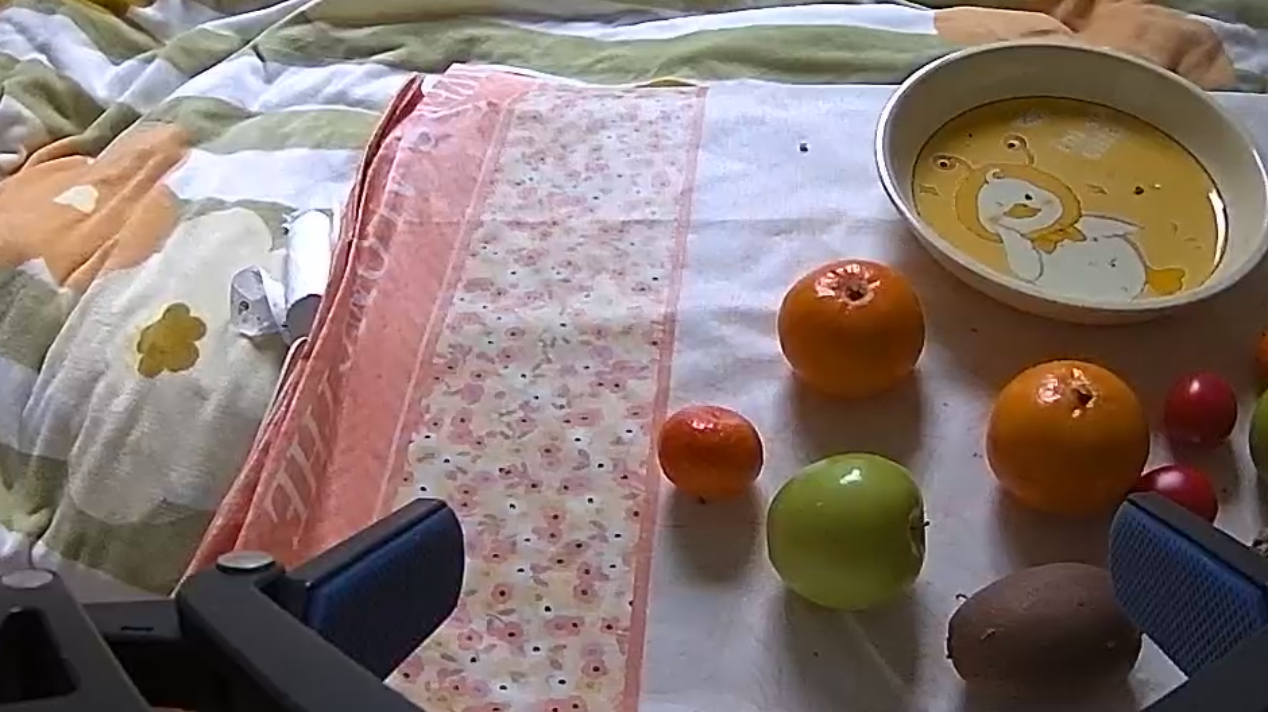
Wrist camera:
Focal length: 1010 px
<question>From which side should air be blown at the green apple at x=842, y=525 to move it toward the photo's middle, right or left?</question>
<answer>right</answer>
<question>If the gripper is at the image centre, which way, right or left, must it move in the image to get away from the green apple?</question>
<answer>left</answer>
